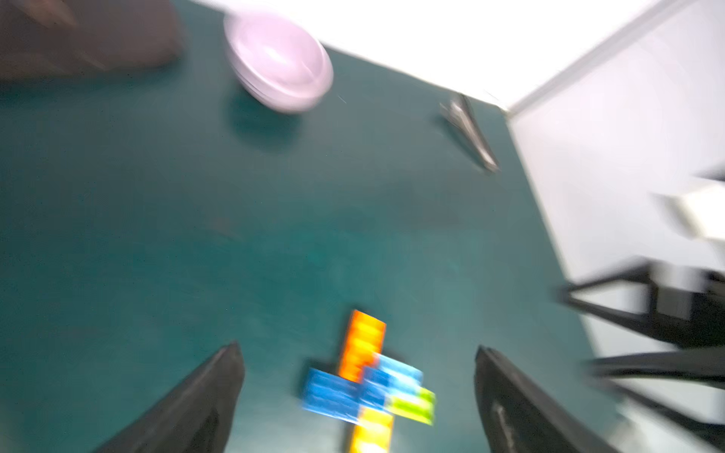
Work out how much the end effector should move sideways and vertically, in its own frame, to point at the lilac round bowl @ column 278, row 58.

4.4 inches to the left, then 4.7 inches up

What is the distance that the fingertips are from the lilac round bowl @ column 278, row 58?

15.1 inches

